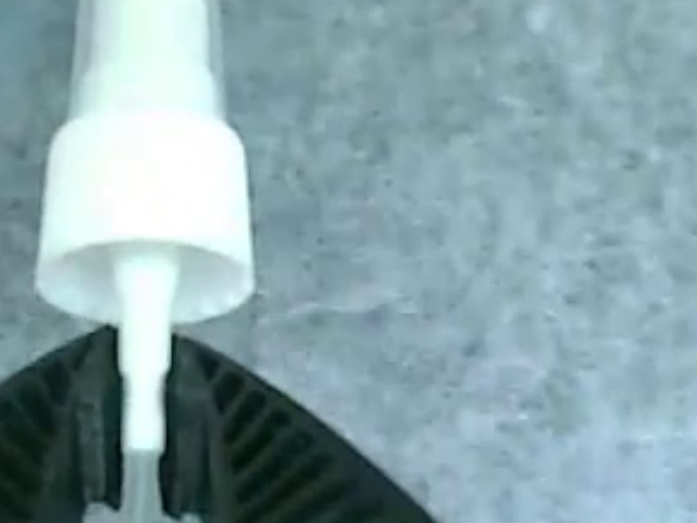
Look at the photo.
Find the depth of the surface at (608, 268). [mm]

152 mm

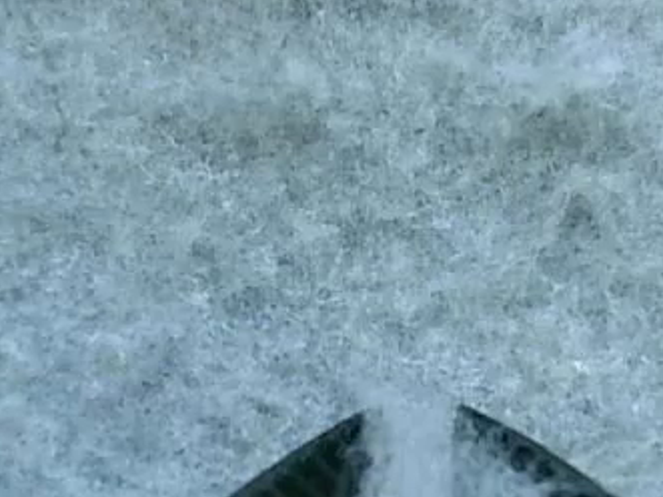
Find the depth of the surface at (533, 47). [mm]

138 mm

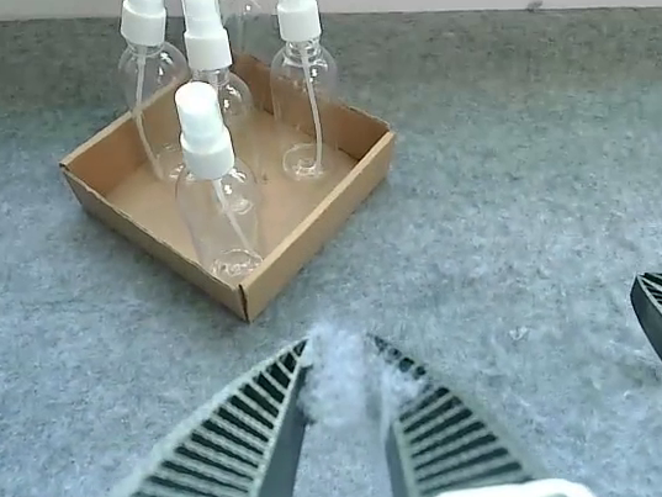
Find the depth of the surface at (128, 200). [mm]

374 mm

